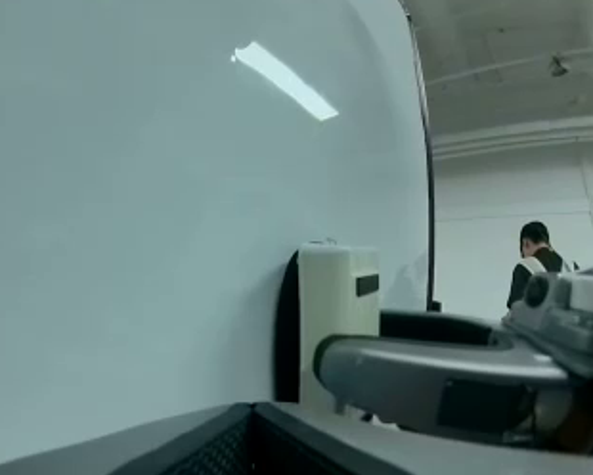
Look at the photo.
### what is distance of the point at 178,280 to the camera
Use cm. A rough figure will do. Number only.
12

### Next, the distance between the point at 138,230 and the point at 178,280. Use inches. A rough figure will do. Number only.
1

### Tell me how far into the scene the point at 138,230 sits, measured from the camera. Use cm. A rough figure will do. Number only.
10

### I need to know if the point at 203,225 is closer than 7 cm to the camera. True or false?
false

